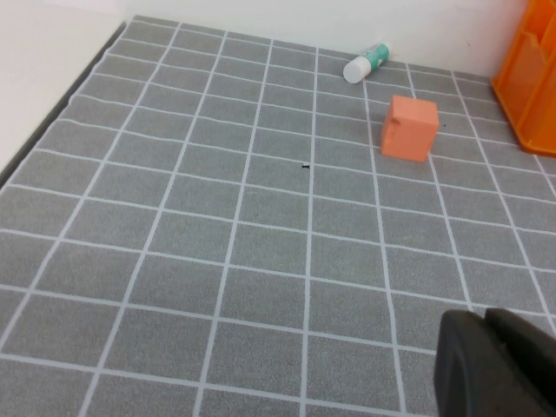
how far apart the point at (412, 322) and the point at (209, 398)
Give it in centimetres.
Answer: about 12.2 cm
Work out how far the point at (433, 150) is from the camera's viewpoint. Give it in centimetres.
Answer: about 43.2 cm
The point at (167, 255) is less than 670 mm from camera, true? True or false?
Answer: true
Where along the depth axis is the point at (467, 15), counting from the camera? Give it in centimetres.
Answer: about 51.0 cm
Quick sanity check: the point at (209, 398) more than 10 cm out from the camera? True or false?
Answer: true
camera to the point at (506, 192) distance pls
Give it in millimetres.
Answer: about 401 mm
